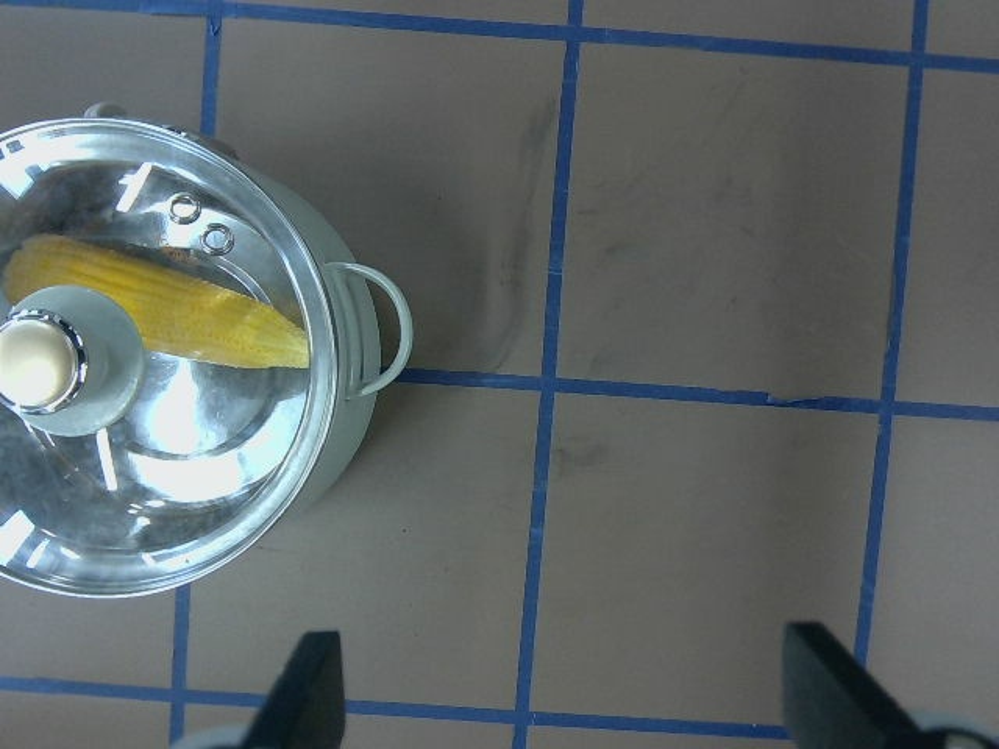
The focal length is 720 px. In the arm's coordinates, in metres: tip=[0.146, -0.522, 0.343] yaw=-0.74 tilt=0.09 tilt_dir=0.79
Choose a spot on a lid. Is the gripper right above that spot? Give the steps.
Lid: pixel (158, 470)
Spot straight below the gripper: (521, 455)
Gap right in the picture ≈ -0.219 m
Gap up in the picture ≈ 0.004 m
Picture right, in the arm's axes = (cos(yaw), sin(yaw)) = (cos(-0.74), sin(-0.74)) = (0.738, -0.674)
Picture up, in the arm's axes = (-sin(yaw), cos(yaw)) = (0.674, 0.738)
Move = gap right × picture right + gap up × picture up = -0.219 × (0.738, -0.674) + 0.004 × (0.674, 0.738) = (-0.159, 0.151) m
Goal = tip + move = (0.146, -0.522) + (-0.159, 0.151) = (-0.013, -0.371) m
Distance to move = √((-0.159)² + 0.151²) = 0.219 m
Lined up (within 0.02 m)? 0.219 ≥ 0.02, so no
